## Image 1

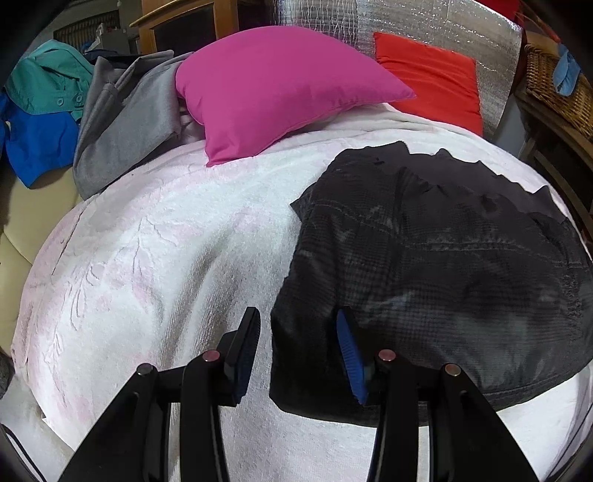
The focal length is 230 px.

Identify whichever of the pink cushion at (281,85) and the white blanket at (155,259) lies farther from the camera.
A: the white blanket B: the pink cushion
B
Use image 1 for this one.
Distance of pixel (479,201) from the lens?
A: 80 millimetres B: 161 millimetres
B
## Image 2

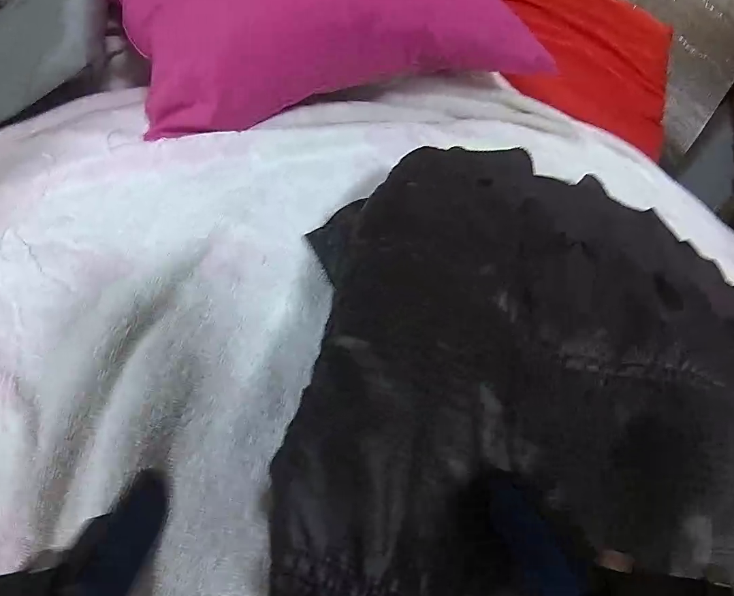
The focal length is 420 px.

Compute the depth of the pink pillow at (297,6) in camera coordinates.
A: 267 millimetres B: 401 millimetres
A
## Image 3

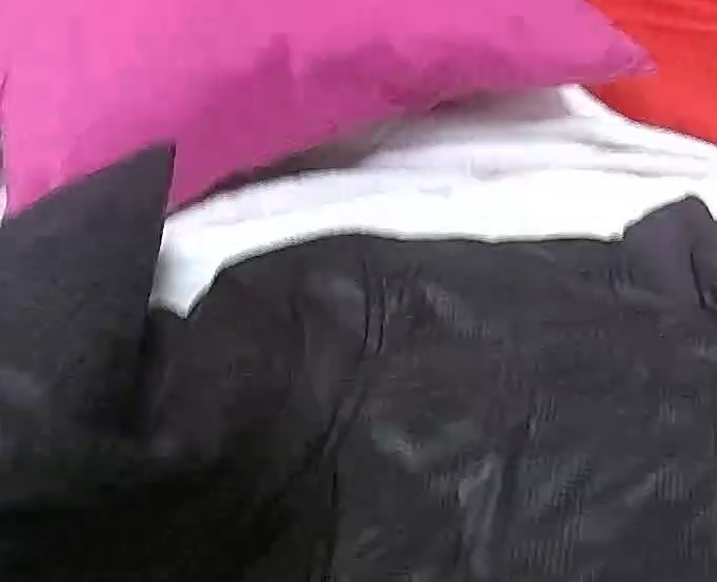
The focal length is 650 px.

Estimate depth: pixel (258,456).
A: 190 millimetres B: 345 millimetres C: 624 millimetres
A
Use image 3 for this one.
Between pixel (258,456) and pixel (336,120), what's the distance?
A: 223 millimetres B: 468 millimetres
A
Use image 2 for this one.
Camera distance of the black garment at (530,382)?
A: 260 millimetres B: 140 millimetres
B
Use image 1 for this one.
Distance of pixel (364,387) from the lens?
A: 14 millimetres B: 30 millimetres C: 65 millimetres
C
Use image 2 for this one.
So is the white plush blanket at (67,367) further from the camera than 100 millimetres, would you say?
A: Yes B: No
A
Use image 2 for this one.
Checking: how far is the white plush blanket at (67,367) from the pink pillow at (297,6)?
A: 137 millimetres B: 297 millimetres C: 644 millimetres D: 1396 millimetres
B
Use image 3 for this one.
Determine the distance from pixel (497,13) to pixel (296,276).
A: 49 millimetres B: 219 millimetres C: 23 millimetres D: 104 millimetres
B
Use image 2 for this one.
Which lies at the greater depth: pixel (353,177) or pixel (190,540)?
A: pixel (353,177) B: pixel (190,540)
A
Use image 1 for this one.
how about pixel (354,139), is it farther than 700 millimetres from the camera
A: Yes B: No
B
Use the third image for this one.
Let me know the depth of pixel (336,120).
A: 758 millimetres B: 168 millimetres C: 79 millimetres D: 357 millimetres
D
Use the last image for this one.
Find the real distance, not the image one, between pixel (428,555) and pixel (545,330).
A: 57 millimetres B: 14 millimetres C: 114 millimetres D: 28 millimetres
C
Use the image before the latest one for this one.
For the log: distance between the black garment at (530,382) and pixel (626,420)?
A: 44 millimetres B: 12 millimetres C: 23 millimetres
A
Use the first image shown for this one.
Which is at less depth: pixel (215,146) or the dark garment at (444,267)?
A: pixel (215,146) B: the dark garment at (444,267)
B
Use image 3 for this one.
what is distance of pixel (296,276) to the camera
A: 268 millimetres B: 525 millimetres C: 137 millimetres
A
